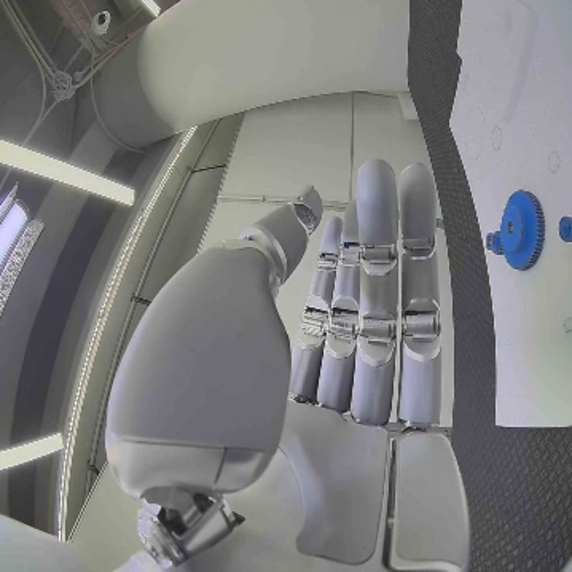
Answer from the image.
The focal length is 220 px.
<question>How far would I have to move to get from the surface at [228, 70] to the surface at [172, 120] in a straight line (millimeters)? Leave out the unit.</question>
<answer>635</answer>
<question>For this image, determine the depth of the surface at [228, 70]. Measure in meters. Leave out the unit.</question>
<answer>1.146</answer>
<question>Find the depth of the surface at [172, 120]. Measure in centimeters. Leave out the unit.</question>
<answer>144.4</answer>
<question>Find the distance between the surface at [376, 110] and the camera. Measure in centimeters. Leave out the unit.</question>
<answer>135.4</answer>
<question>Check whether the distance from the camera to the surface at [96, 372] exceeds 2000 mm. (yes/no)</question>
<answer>no</answer>
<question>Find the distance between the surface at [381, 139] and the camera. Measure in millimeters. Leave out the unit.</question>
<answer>1265</answer>
